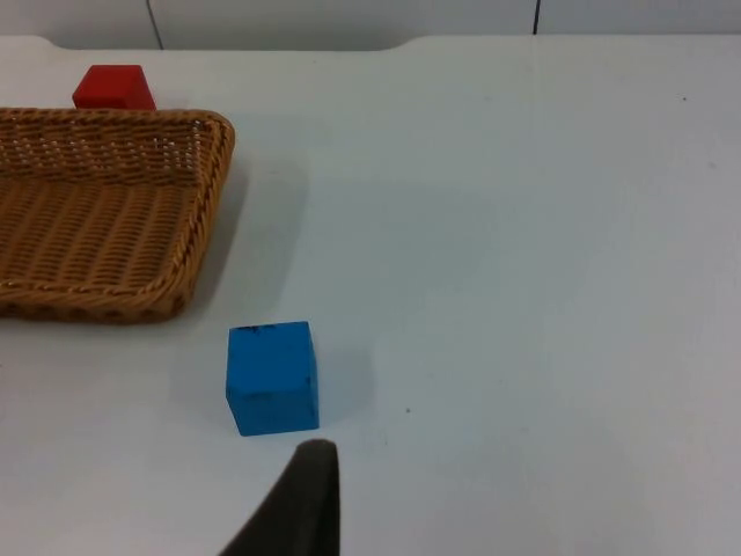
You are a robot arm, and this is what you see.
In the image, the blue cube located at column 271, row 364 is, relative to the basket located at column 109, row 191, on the right.
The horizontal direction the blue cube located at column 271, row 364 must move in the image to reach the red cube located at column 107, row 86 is left.
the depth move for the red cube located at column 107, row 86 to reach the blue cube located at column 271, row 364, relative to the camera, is closer
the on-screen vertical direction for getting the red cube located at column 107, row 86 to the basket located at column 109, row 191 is down
